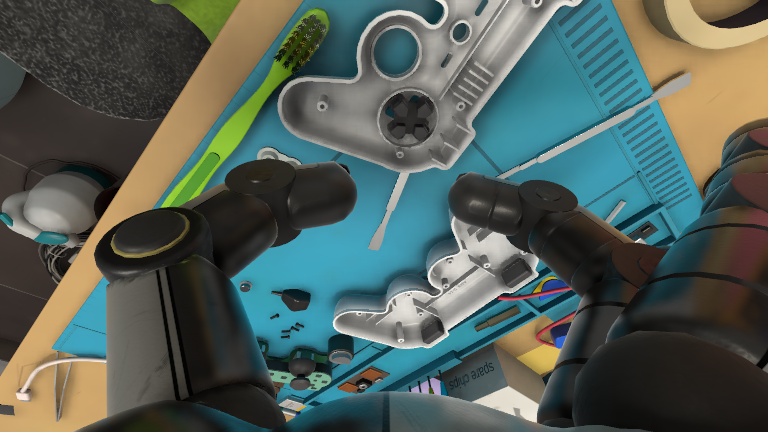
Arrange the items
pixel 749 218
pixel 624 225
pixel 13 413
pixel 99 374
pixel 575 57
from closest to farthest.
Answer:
pixel 749 218, pixel 575 57, pixel 624 225, pixel 99 374, pixel 13 413

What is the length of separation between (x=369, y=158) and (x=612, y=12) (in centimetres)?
13.6

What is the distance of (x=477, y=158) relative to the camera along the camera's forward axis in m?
0.21

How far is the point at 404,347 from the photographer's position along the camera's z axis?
293 millimetres

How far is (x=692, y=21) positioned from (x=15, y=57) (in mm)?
629

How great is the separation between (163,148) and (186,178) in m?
0.02

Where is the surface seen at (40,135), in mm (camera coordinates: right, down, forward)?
(-930, -218, 917)

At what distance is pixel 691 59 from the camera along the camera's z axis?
7.22 inches

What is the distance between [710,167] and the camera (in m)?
0.23

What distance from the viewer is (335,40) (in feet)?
0.52

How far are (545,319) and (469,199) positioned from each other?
257mm

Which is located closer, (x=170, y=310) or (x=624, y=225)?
(x=170, y=310)

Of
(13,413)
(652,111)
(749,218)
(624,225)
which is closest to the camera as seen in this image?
(749,218)

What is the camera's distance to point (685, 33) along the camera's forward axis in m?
0.16

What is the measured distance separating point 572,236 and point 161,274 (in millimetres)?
120

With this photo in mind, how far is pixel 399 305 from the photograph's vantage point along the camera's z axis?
0.29m

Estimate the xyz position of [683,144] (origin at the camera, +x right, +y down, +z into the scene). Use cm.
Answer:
(19.2, -4.6, 21.7)

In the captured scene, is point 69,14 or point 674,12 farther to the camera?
point 69,14

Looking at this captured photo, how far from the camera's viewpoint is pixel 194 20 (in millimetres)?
384

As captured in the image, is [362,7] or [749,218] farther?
[362,7]

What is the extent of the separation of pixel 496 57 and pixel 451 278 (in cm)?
16.6

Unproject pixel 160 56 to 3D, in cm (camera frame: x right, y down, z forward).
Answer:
(-26.9, -19.2, 40.8)

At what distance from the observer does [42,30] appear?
38.2 cm
